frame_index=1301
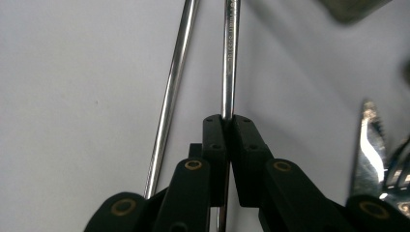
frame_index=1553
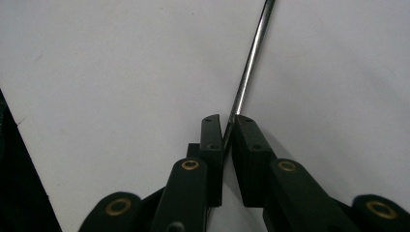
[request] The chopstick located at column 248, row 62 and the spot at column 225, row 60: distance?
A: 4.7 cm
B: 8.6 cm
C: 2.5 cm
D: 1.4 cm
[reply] D
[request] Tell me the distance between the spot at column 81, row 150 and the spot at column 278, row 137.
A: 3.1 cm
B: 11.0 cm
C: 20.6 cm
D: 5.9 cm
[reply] B
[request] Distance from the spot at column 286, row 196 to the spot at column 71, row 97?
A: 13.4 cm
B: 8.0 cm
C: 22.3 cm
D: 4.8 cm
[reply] A
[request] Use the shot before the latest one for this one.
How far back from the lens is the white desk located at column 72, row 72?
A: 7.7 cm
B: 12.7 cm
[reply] B
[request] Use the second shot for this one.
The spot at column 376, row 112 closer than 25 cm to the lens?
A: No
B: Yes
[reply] B
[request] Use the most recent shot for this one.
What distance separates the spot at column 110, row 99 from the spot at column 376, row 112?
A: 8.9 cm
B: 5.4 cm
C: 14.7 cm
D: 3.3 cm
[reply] C
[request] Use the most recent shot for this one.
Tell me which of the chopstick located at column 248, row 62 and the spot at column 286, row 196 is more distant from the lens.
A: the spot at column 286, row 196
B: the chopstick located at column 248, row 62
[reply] B
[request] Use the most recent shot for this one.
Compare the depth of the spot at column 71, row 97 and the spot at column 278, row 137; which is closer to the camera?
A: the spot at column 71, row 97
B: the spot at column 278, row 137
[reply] B
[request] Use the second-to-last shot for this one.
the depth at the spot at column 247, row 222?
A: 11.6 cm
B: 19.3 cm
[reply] A
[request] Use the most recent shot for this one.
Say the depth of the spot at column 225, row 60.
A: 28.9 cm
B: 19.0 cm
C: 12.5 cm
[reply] C
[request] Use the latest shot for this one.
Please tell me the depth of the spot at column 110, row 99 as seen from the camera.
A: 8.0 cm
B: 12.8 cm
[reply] B
